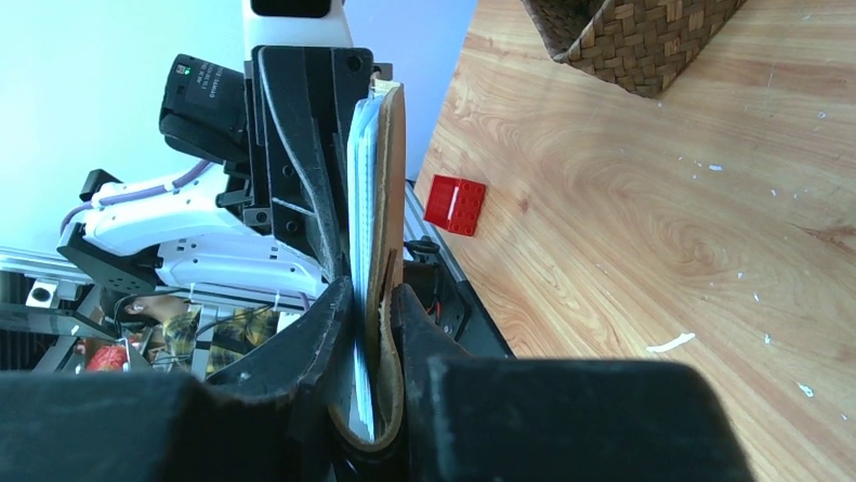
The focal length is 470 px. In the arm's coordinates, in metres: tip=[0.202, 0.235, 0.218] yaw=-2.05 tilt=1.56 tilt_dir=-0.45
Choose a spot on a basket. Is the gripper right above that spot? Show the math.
Basket: pixel (628, 25)
Where the gripper would land: (803, 373)
Error right in the picture ≈ 0.042 m (as if seen from straight overhead; perspective puts the point's pixel left of the landing spot)
Error up in the picture ≈ 0.191 m
Picture right, in the arm's axes = (cos(yaw), sin(yaw)) = (cos(-2.05), sin(-2.05)) = (-0.461, -0.887)
Picture up, in the arm's axes = (-sin(yaw), cos(yaw)) = (0.887, -0.461)
Move = error right × picture right + error up × picture up = 0.042 × (-0.461, -0.887) + 0.191 × (0.887, -0.461) = (0.150, -0.125) m
Goal = tip + move = (0.202, 0.235) + (0.150, -0.125) = (0.352, 0.110) m
Length of the move = √(0.150² + (-0.125)²) = 0.195 m
Lined up (within 0.02 m)? 0.195 ≥ 0.02, so no
